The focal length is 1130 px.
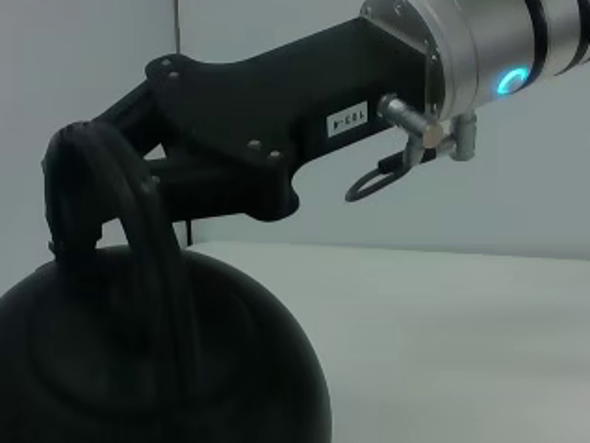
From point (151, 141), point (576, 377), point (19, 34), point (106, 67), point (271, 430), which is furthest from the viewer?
point (106, 67)

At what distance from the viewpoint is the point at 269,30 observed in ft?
2.966

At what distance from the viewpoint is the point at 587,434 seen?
55.9cm

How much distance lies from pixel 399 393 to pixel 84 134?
318mm

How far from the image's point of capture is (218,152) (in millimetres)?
380

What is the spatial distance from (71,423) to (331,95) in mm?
147

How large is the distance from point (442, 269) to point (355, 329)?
0.469 ft

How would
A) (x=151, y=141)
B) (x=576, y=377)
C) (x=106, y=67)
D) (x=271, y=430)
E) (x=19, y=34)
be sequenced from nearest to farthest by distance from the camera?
(x=271, y=430) → (x=151, y=141) → (x=576, y=377) → (x=19, y=34) → (x=106, y=67)

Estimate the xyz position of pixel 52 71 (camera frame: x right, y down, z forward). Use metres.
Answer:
(-0.164, -0.102, 0.757)

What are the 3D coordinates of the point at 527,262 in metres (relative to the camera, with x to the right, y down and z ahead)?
(0.171, 0.030, 0.858)

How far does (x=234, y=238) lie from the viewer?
966mm

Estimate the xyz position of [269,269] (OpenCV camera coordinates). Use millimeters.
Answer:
(-19, 37, 873)

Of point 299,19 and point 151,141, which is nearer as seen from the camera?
point 151,141

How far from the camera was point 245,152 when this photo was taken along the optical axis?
0.382 meters

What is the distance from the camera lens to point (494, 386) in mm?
623

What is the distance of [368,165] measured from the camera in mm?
908

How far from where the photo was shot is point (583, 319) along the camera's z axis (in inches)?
28.56

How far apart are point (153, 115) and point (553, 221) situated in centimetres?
54.3

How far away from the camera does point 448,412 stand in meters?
0.590

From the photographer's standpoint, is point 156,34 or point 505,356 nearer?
point 505,356

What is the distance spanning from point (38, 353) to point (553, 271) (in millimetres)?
555

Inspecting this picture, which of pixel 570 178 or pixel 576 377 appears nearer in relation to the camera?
pixel 576 377

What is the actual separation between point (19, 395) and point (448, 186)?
0.591 meters
